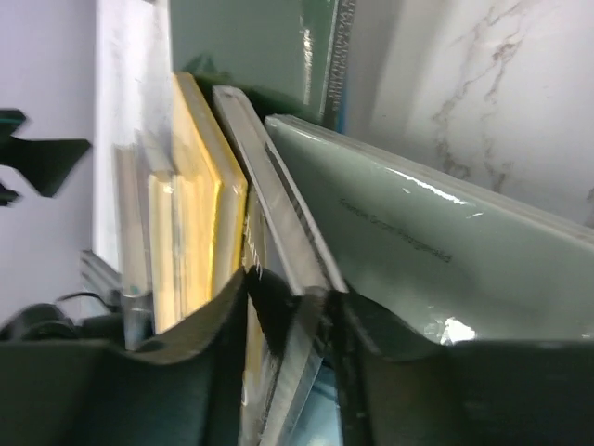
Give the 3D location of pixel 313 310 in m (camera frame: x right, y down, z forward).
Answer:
(0.005, 0.026, 0.109)

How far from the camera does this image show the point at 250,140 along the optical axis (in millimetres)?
169

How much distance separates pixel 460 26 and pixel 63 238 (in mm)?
776

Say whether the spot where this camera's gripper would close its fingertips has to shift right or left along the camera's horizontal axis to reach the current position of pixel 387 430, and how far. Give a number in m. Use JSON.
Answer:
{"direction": "right", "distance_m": 0.019}

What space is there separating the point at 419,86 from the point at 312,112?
0.192 feet

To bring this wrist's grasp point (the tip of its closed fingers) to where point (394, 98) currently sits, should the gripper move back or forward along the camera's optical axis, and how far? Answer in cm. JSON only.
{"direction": "forward", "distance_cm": 5.3}

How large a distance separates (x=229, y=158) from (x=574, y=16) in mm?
150

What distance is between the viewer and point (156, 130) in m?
0.447

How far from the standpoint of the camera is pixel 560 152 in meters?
0.147

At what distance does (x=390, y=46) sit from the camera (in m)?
0.203

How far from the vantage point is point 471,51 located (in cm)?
17.1

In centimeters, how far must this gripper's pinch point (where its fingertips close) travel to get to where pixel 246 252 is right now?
2.4

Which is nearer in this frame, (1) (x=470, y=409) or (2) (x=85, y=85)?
(1) (x=470, y=409)

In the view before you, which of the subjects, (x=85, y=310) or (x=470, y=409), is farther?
(x=85, y=310)

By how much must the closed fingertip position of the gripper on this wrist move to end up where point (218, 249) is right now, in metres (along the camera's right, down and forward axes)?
(-0.033, -0.009, 0.015)

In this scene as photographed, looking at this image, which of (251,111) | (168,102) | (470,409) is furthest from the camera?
(168,102)

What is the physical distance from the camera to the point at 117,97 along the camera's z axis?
0.551 m

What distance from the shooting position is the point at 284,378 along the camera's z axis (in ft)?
0.418

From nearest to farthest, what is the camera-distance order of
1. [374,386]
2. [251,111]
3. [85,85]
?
[374,386]
[251,111]
[85,85]

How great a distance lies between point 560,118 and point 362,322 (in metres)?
0.127

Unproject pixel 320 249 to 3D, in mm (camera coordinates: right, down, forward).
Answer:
(8, 8, 121)

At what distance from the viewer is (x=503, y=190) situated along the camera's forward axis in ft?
0.536

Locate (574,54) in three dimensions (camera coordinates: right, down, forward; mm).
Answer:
(111, -67, 143)

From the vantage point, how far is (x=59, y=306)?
0.728 metres

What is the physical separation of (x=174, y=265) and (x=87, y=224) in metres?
0.605

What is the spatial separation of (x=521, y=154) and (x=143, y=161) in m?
0.283

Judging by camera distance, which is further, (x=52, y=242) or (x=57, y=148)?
(x=52, y=242)
